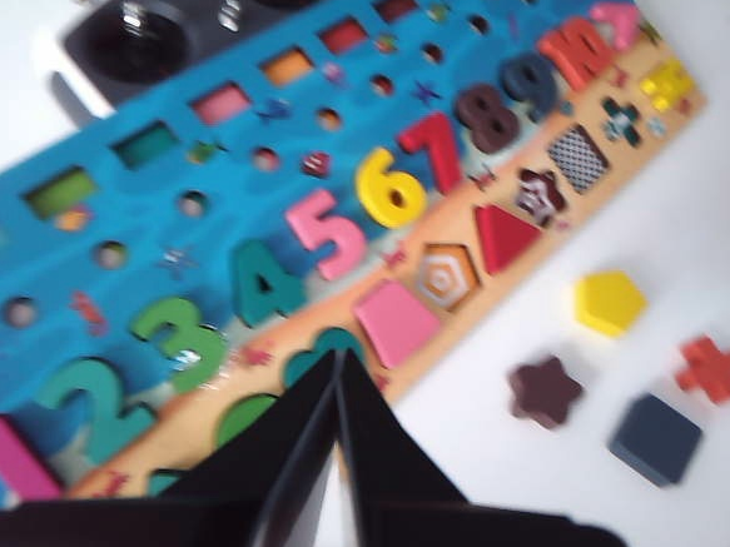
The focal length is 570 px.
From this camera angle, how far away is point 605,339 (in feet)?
0.948

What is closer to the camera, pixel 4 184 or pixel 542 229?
pixel 4 184

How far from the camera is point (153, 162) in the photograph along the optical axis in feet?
0.799

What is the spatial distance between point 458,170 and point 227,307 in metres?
0.131

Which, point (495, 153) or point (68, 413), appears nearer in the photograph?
point (68, 413)

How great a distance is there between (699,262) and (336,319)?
21.4cm

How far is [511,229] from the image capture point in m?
0.284

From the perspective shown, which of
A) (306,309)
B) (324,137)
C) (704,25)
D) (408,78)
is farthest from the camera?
(704,25)

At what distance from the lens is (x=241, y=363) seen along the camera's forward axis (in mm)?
236

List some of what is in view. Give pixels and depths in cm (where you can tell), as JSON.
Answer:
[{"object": "puzzle board", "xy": [148, 230], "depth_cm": 23.5}, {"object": "cube", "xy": [656, 439], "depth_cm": 25.7}, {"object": "star block", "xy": [546, 391], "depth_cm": 26.1}, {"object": "table", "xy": [524, 502]}]

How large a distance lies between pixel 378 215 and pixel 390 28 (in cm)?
10.9

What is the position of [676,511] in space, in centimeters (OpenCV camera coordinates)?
(14.2, 10.8, 25.7)

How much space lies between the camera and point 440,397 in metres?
0.262

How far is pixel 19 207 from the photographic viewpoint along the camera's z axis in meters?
0.223

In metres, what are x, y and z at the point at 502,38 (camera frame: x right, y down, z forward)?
(0.078, -0.133, 0.323)

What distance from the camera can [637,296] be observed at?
29.1 cm

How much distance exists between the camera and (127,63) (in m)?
0.277

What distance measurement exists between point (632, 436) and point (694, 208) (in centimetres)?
15.7
